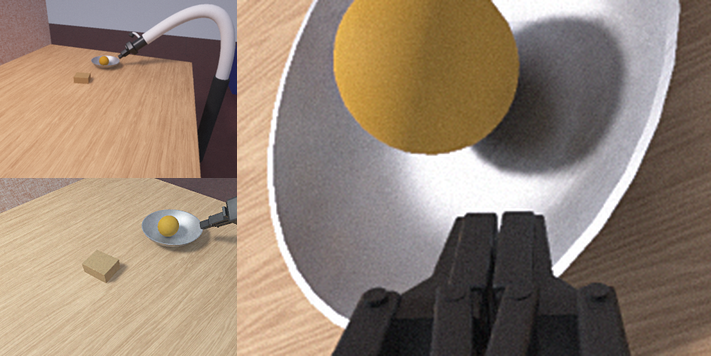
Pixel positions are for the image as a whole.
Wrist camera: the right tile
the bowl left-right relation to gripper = right
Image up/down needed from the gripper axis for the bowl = up
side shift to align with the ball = left by 0.027 m
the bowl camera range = 0.229 m
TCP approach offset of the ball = 0.060 m
